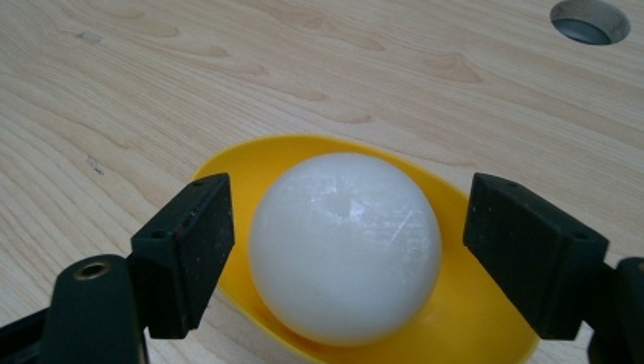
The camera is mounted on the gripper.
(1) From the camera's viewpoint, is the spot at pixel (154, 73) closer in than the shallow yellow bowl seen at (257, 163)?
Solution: No.
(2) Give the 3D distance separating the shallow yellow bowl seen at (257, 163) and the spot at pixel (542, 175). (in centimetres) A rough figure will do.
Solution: 15 cm.
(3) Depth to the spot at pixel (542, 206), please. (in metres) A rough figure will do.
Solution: 0.08 m.
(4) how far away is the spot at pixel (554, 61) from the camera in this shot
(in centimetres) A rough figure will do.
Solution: 22 cm.
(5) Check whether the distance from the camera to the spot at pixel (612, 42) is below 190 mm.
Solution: No.
